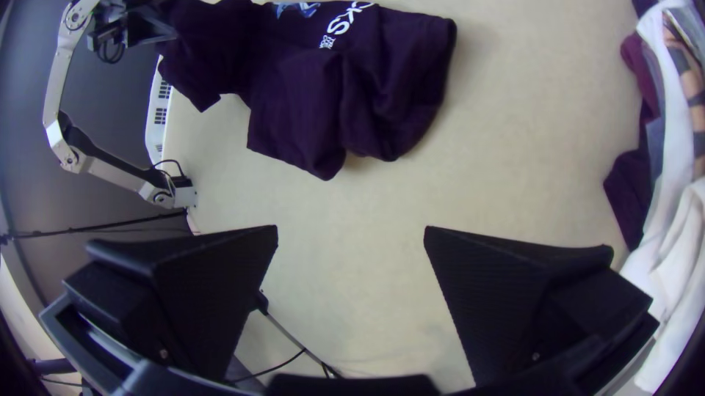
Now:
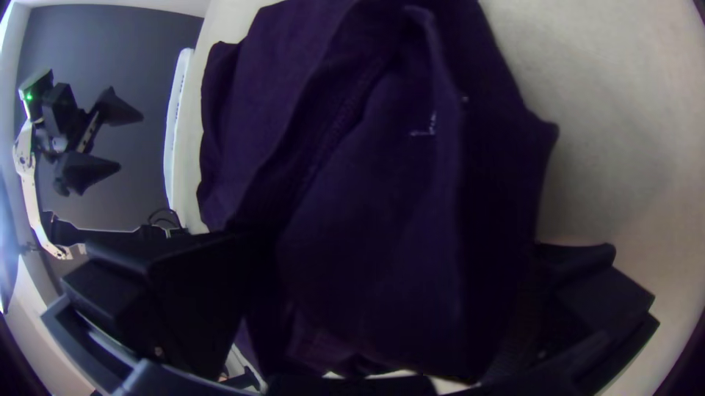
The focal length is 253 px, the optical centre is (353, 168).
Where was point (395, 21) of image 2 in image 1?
out of view
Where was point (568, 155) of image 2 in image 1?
[461, 38]
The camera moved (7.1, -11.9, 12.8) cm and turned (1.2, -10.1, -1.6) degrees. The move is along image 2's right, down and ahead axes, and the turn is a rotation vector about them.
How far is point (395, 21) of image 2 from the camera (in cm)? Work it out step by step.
Same point in image 1: out of view, so can't triangulate
Estimated depth ≈ 7.0 cm
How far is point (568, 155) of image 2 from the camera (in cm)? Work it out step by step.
Same point in image 1: (461, 38)
Lens distortion: too large to triangulate
Estimated depth ≈ 6.7 cm
